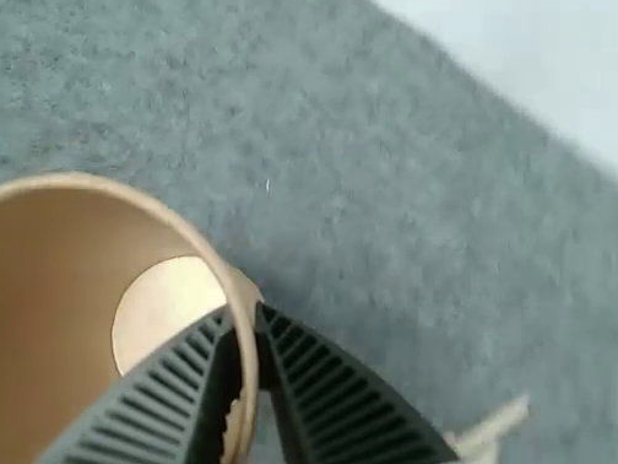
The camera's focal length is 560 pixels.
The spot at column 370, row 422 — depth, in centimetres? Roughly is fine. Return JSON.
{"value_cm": 9}
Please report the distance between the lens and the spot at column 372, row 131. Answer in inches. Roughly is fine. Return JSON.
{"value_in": 11}
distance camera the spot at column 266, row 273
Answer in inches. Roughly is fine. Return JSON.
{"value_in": 9}
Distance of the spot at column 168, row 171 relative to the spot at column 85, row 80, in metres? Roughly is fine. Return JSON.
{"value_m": 0.05}
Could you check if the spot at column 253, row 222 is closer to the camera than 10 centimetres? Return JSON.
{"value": false}
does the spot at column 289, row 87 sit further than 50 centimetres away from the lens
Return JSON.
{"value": false}
